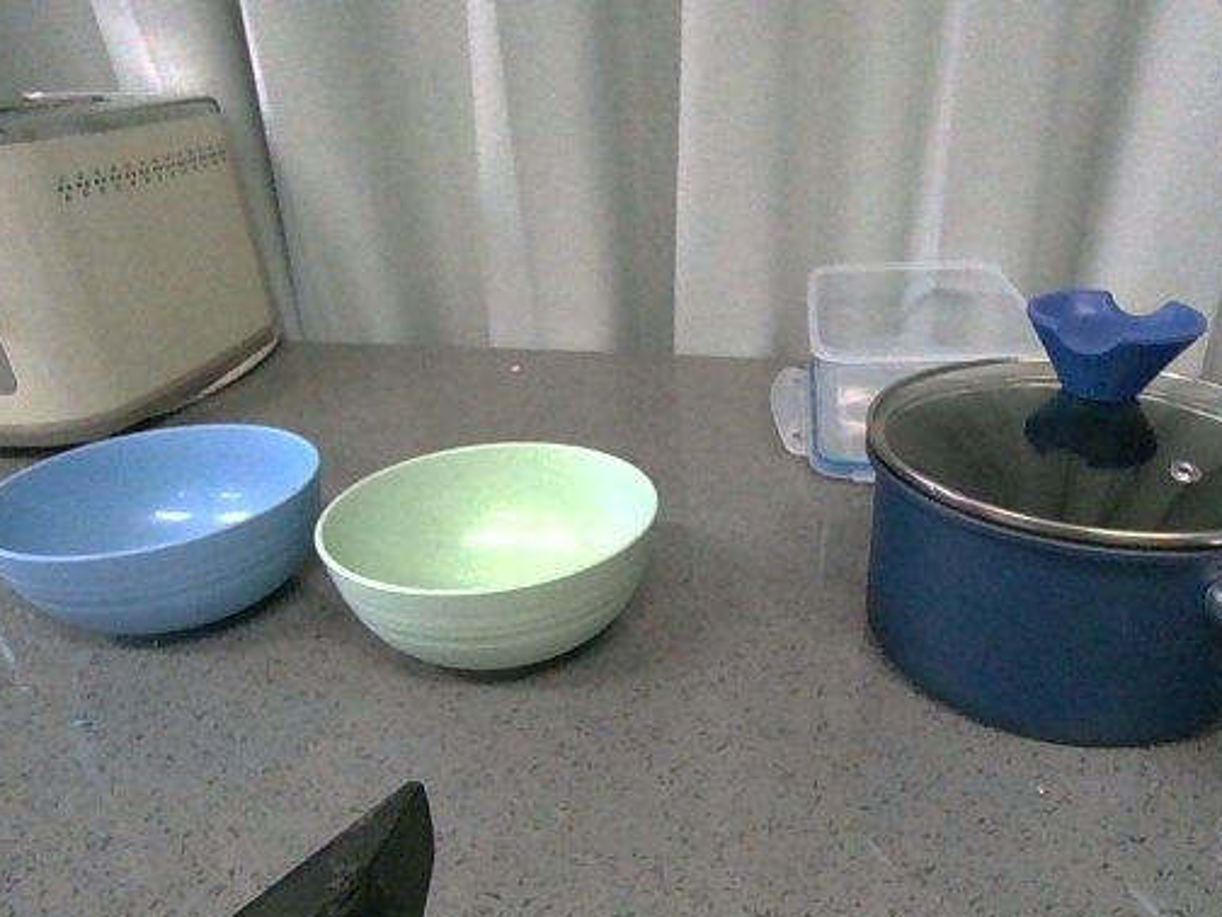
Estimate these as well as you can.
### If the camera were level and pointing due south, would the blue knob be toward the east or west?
west

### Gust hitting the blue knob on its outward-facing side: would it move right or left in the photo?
left

